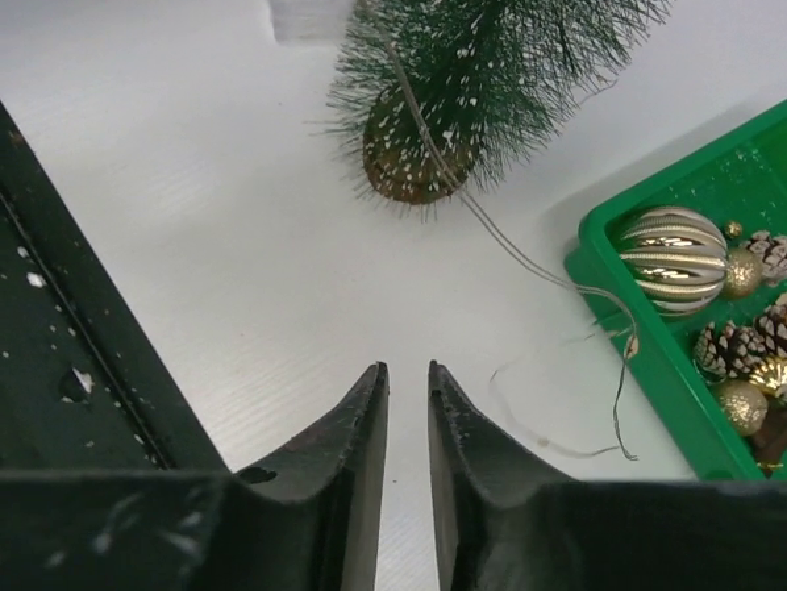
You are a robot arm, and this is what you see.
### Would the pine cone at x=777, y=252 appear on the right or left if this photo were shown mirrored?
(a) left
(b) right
(a)

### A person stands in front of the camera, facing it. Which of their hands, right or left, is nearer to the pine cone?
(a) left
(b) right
(a)

